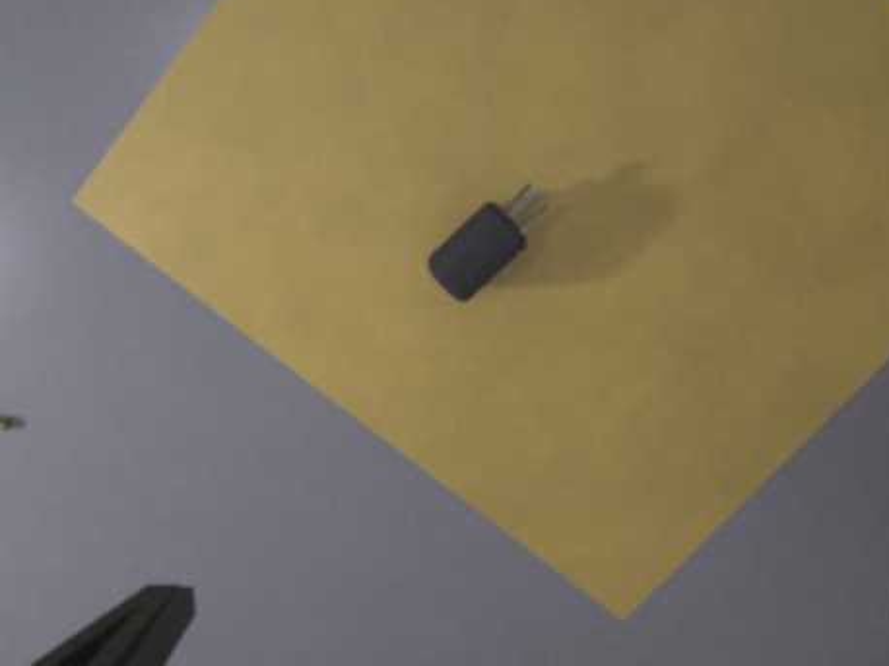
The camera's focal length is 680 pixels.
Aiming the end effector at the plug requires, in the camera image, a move up.
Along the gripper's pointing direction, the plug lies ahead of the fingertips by 21.7 centimeters.
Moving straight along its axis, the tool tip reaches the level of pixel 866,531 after 25.4 centimeters.
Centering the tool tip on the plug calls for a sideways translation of 0.8 centimeters to the left.
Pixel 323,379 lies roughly 27.2 centimeters from the fingertips.
